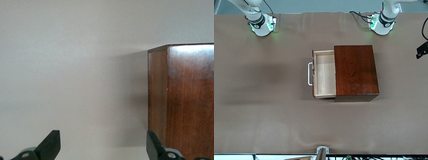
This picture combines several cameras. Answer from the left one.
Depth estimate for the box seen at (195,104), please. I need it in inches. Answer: 14.9 in.
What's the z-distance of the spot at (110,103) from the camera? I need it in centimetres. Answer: 60.8 cm.
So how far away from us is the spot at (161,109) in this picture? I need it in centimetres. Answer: 43.1 cm.
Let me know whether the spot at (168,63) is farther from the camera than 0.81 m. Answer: No.
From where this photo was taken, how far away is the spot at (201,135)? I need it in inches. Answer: 15.3 in.
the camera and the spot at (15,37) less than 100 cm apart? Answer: Yes.
